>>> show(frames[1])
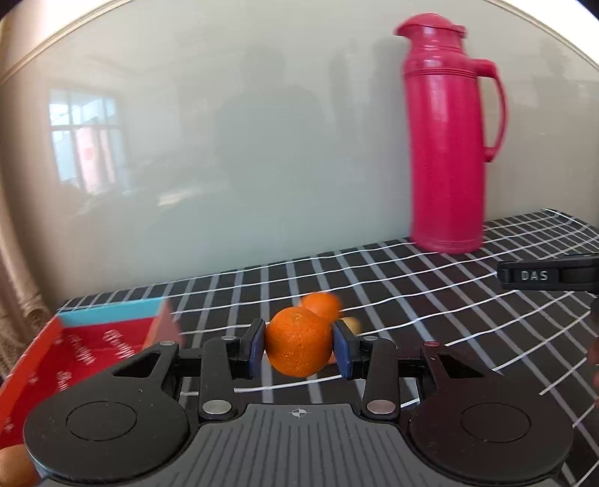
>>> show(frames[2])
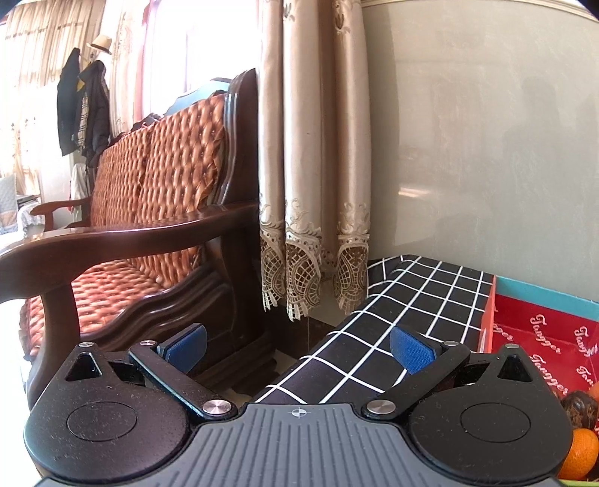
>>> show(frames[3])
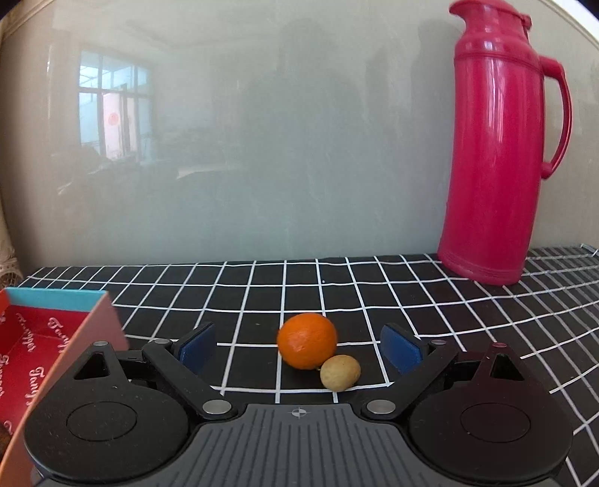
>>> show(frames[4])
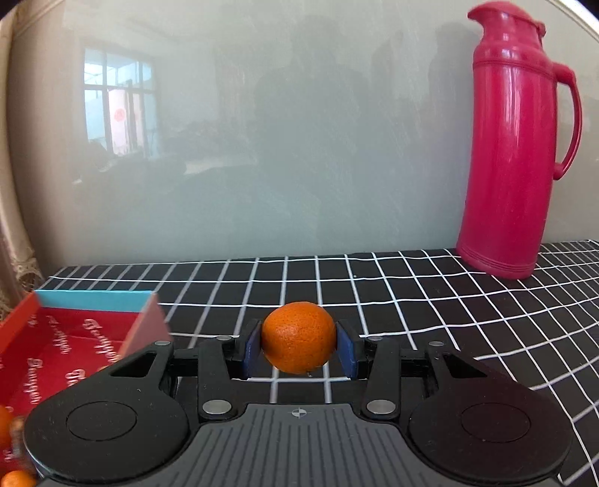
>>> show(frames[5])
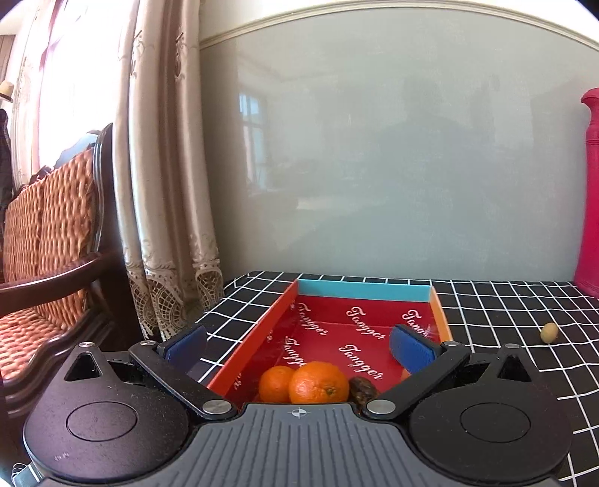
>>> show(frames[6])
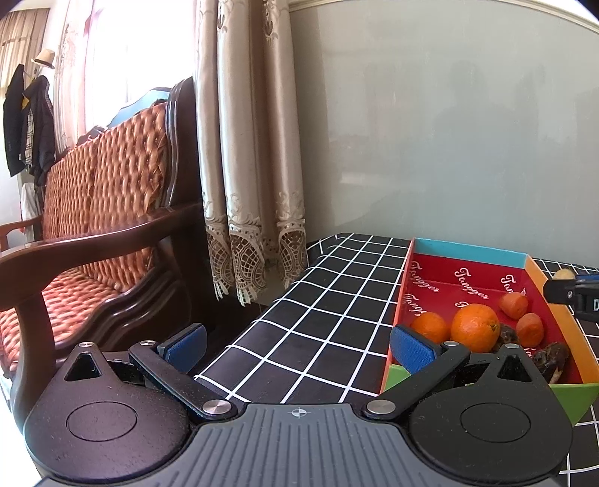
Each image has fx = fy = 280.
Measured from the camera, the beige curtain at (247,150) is 49.1 centimetres away.
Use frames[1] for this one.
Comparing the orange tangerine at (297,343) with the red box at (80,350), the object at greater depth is the red box.
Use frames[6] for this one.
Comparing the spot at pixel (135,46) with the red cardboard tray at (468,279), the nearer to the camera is the red cardboard tray at (468,279).
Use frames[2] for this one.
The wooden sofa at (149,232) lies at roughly 40.7 centimetres from the camera.
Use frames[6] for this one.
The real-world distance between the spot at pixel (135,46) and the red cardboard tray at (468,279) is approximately 146.0 centimetres.
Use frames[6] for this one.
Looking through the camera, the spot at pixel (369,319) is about 28.5 centimetres away.
